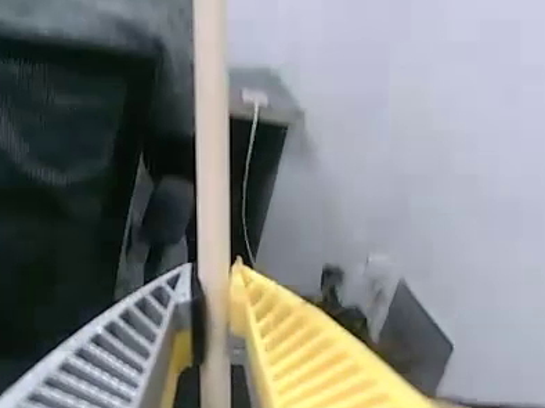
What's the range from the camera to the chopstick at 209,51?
0.13m from the camera.

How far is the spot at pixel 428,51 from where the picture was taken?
About 1.45m.

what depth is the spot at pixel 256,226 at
1.76m, roughly.

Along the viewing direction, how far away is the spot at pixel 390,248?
The spot at pixel 390,248 sits about 1.55m away.

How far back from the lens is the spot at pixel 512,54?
That's 1.19m.

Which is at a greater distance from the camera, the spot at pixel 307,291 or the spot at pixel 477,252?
Farther: the spot at pixel 307,291

